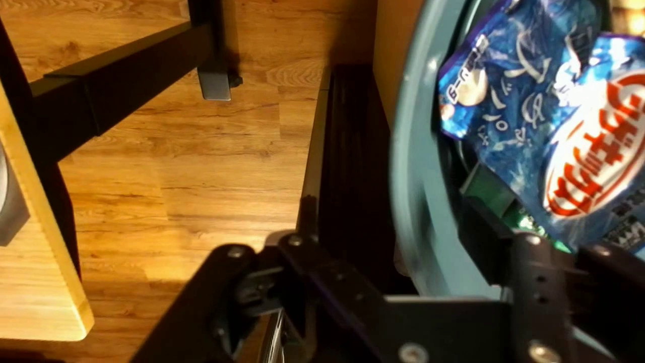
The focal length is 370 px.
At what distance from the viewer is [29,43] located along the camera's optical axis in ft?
3.500

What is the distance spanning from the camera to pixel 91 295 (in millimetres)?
1620

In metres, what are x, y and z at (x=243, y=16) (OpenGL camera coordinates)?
(-0.228, 0.465, -1.036)

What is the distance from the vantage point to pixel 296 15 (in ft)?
3.386

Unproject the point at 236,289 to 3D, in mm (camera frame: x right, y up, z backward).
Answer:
(-24, -29, -99)

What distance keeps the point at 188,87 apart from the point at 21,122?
0.873 metres

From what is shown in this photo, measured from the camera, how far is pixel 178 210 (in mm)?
1374

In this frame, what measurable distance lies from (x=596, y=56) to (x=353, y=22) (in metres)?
0.980

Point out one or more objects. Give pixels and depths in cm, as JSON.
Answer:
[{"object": "wooden tabletop", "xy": [40, 292], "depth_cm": 37.2}, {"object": "floor", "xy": [227, 177], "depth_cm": 129.8}]

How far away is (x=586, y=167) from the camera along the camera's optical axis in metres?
0.154

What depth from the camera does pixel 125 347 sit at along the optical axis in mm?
1782

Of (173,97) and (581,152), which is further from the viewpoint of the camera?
(173,97)

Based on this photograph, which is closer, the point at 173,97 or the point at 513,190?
the point at 513,190

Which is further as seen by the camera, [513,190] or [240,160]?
[240,160]

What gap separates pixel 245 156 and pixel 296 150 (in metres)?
0.174

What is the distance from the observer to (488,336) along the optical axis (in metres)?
0.084

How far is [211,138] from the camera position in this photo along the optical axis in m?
1.225

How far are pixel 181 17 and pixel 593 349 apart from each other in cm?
115.3
